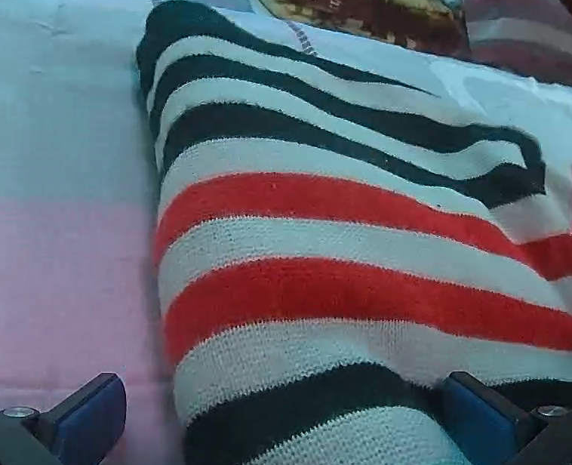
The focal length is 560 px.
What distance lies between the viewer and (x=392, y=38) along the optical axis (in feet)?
4.18

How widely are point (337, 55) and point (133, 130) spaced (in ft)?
0.65

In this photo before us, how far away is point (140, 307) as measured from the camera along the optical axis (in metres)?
0.18

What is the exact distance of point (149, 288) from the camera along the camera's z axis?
0.606 ft

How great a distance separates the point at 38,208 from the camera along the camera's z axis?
191 millimetres

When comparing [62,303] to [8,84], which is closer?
[62,303]

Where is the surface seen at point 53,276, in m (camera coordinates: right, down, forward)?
(-0.076, 0.014, 0.173)

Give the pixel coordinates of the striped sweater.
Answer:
(342, 254)

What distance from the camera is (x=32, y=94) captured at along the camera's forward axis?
0.23m

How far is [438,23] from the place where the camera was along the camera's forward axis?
50.77 inches

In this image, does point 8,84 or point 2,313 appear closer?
point 2,313

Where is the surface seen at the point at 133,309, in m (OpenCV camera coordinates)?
(-0.049, 0.025, 0.177)

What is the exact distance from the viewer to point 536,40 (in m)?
1.36

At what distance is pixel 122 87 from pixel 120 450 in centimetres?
18.2

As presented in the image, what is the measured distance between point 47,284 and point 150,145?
8.9cm

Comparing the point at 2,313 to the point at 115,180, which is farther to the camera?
the point at 115,180

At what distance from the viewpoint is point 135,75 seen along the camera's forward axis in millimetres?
274

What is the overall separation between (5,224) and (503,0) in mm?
1485
